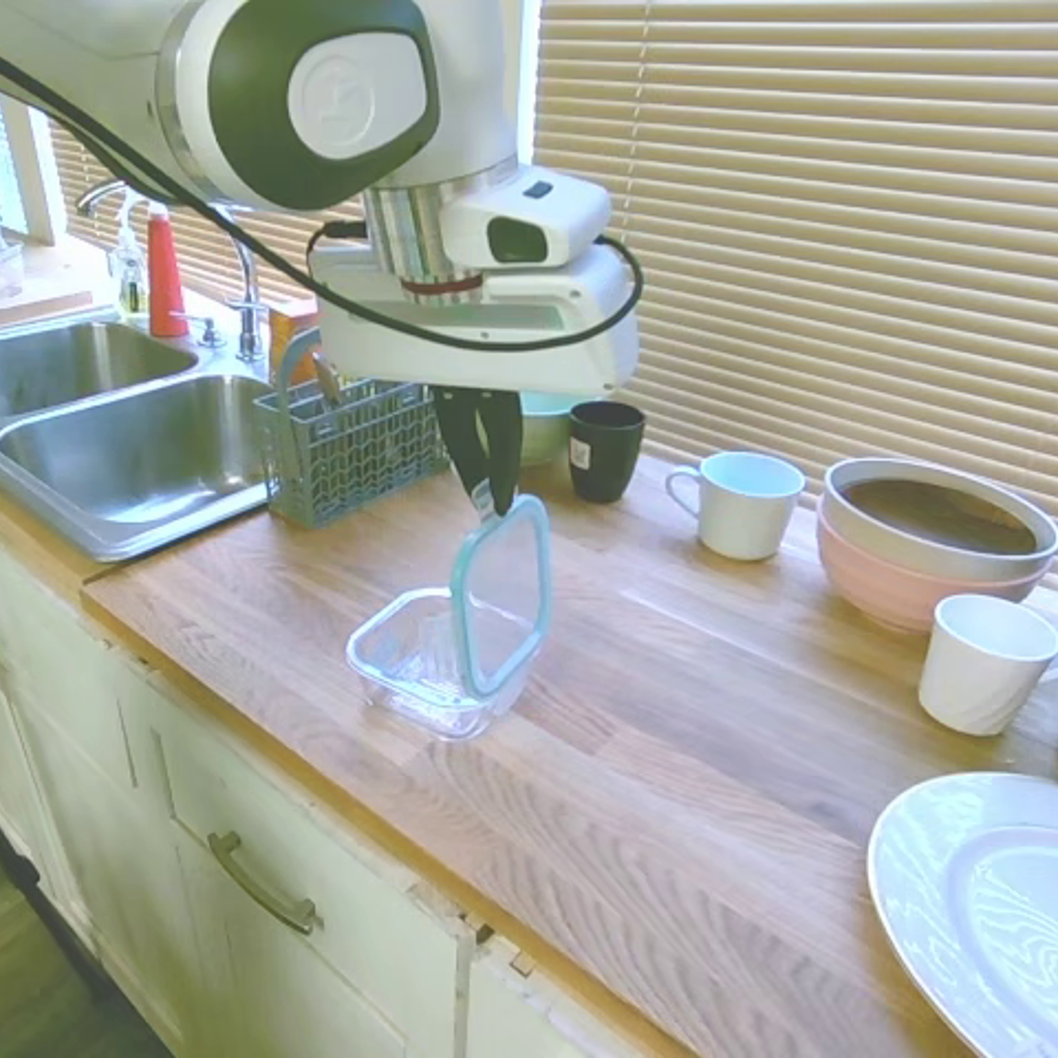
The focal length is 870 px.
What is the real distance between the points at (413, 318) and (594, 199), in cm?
12.3
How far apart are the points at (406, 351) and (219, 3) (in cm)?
21.8
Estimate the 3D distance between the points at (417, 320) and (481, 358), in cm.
4.5
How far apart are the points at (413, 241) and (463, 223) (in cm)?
2.9
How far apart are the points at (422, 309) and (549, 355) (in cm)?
8.3
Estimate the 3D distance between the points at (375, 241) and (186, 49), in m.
0.139
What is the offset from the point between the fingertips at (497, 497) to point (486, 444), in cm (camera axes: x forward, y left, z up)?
-3.7, 1.0, 3.2
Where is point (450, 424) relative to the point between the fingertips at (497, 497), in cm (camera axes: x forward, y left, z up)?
-3.1, 3.2, 4.5
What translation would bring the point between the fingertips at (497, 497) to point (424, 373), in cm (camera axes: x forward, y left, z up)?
-5.3, 4.8, 7.3
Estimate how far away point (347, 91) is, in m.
0.360
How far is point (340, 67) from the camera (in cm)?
35.4
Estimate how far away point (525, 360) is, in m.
0.487
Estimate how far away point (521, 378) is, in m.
0.496
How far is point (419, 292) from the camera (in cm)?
48.2
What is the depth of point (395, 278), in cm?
50.0
